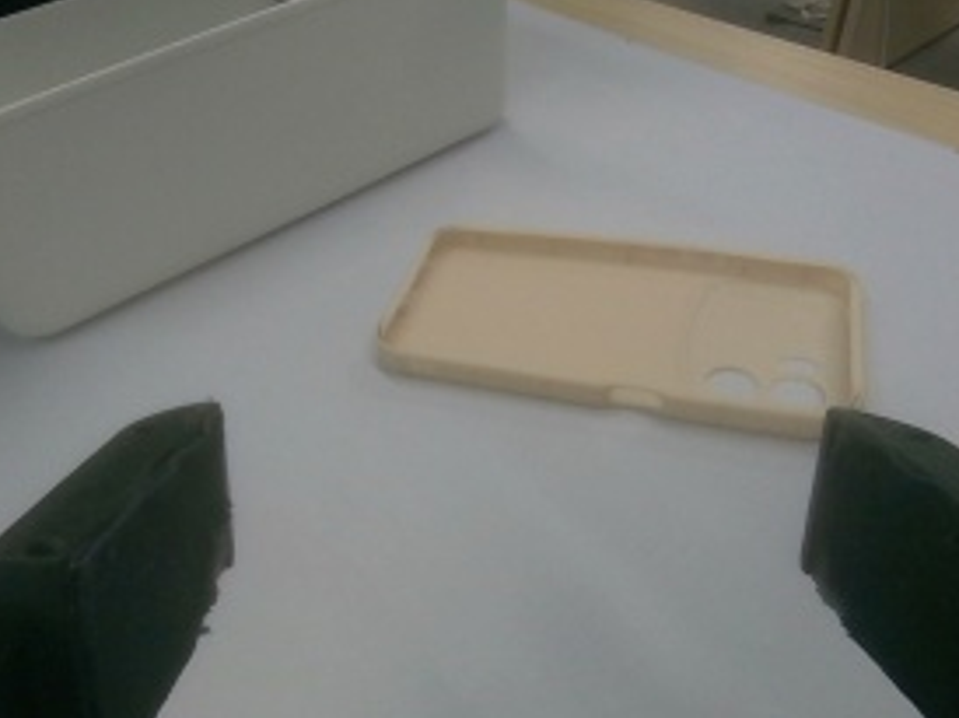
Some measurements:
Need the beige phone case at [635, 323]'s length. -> It's 0.170 m long.
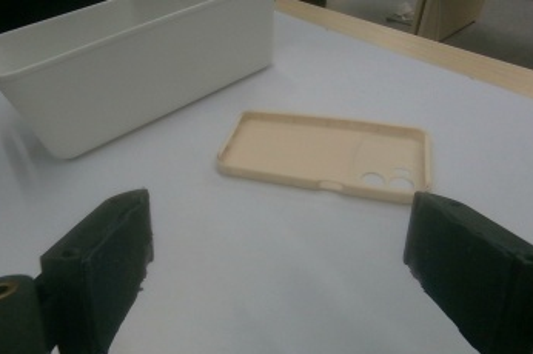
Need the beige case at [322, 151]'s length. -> It's 0.170 m long.
